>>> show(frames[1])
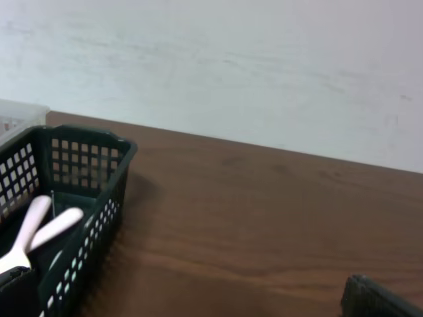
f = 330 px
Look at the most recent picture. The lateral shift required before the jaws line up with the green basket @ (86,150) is 128 mm to the left.
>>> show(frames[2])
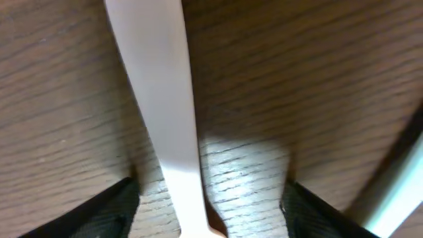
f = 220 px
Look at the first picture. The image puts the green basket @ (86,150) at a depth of 405 mm.
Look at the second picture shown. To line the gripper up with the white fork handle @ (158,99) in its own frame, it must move 46 mm up.
